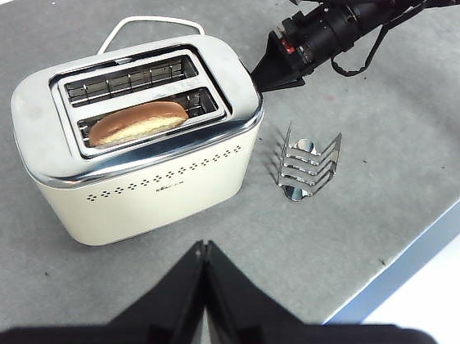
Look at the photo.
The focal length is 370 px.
> If both sat the same distance from one lamp, which of the toaster near x=113, y=193 or the bread near x=142, y=120 would cast the larger shadow?
the toaster
> If a slot were cut just big enough for the toaster near x=113, y=193 to pass through lying flat, could the bread near x=142, y=120 also pass through it?
yes
> To set a cup down as far from the bread near x=142, y=120 as possible, which side of the image should it go on, right or left?
right
